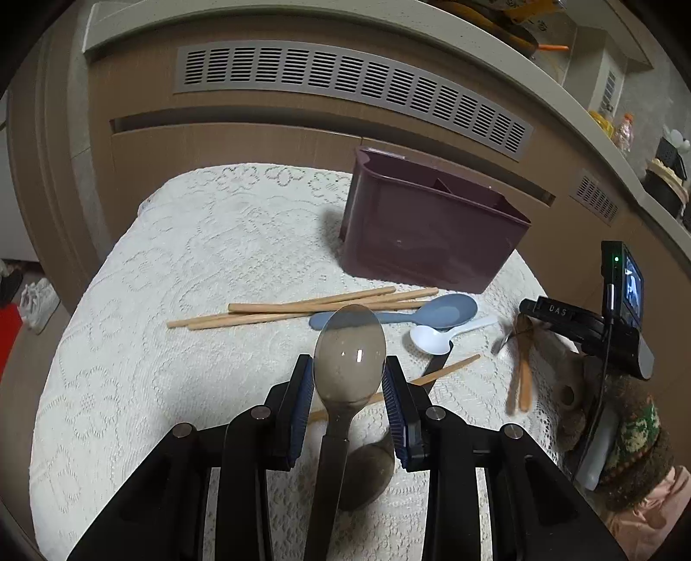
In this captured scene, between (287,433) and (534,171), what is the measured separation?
575 mm

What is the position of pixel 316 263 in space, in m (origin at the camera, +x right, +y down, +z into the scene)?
(-0.029, -0.028, 0.262)

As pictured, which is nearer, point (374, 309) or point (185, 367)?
point (185, 367)

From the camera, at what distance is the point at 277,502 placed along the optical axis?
114mm

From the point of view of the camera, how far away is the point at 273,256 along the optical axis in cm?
25.5

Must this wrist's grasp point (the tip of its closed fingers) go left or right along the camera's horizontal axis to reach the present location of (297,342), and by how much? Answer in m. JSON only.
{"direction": "left", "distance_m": 0.036}

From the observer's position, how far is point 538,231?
19.40 inches

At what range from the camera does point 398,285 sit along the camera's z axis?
0.886ft

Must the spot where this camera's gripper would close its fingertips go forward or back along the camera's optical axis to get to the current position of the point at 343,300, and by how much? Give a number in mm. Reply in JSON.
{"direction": "forward", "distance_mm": 103}

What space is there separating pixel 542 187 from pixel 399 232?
44.2 centimetres

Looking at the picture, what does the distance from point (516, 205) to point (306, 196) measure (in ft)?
1.38

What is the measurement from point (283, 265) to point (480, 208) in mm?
190

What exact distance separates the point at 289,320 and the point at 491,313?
22.3cm

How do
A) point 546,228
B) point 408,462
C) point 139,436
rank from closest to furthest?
1. point 408,462
2. point 139,436
3. point 546,228

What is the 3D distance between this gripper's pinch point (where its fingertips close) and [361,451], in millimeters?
70

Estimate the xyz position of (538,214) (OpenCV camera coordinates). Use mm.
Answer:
(429, -172, 460)

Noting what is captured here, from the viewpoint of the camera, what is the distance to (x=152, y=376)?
144 mm

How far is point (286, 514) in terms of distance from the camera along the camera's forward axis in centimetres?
11.0

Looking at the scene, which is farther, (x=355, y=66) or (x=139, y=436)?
(x=355, y=66)

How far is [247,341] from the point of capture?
18.7 centimetres

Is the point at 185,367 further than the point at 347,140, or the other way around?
the point at 347,140

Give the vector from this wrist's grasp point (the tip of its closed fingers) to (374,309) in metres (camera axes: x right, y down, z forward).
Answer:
(0.025, -0.019, 0.101)

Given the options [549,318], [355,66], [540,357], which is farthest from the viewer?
[355,66]

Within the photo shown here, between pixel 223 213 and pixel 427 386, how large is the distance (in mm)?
287

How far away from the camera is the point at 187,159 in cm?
33.9

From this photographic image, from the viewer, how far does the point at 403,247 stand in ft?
0.78

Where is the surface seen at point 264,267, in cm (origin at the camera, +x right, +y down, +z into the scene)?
(-7.8, -2.3, 24.3)
